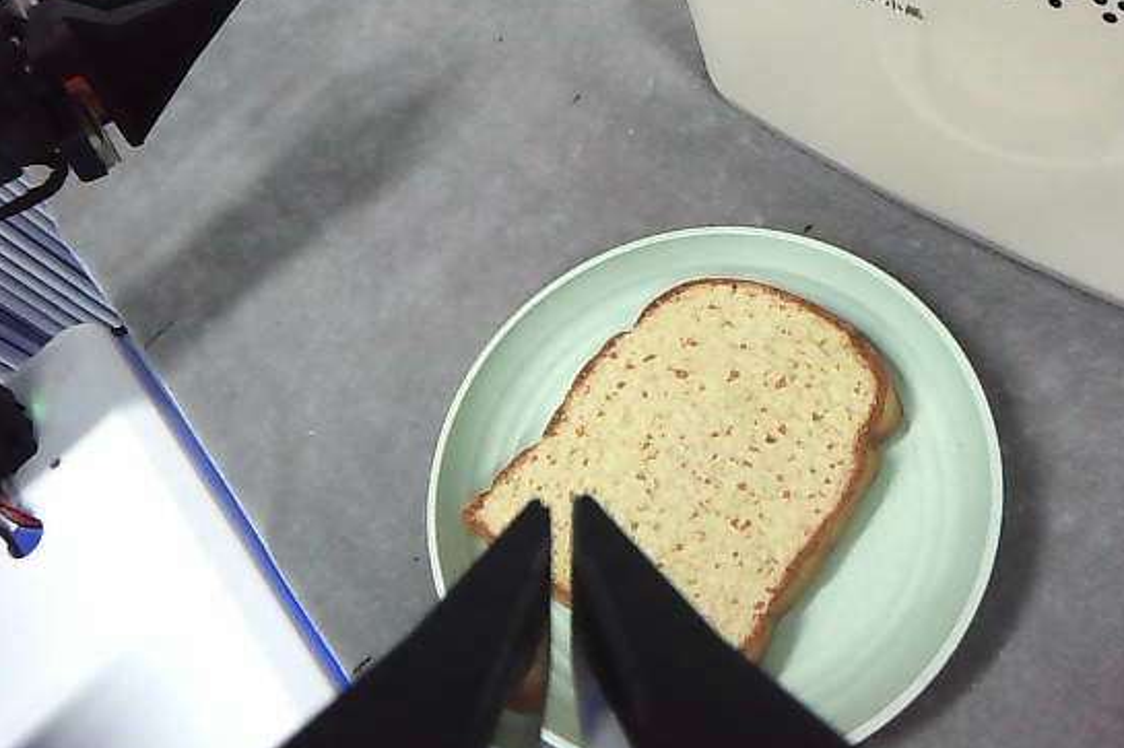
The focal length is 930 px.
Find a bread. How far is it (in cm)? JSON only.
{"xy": [726, 423], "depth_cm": 32.7}
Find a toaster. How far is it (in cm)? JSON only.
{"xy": [949, 1], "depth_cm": 25.5}
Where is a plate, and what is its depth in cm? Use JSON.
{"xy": [881, 619], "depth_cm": 30.0}
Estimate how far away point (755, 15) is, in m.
0.336
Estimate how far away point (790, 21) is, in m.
0.322
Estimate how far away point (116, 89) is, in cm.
37.9
